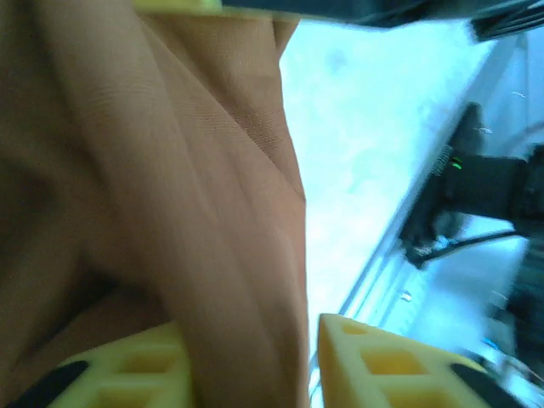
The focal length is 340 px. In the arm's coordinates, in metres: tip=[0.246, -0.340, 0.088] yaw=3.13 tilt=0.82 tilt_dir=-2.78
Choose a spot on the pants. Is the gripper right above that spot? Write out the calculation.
Pants: at (170, 170)
Spot straight below the gripper: (149, 261)
Offset right in the image ≈ -0.026 m (measured in the arm's xy plane; from this camera angle, the point appears right of the landing spot)
Offset up in the image ≈ 0.046 m
Image right, in the arm's axes = (cos(yaw), sin(yaw)) = (cos(3.13), sin(3.13)) = (-1.000, 0.012)
Image up, in the arm's axes = (-sin(yaw), cos(yaw)) = (-0.012, -1.000)
Move = offset right × image right + offset up × image up = -0.026 × (-1.000, 0.012) + 0.046 × (-0.012, -1.000) = (0.025, -0.046) m
Target = tip + move = (0.246, -0.340) + (0.025, -0.046) = (0.271, -0.386) m
Distance to move = √(0.025² + (-0.046)²) = 0.052 m
Lined up (within 0.02 m)? 0.052 ≥ 0.02, so no
